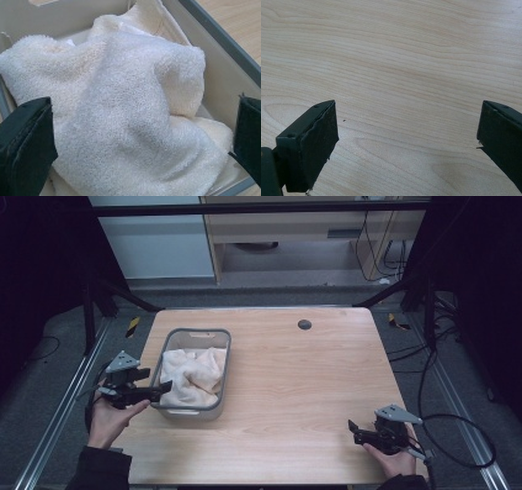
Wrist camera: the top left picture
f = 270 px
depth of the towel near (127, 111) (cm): 16.4
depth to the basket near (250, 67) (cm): 22.4
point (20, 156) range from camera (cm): 7.0
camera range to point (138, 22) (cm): 32.1
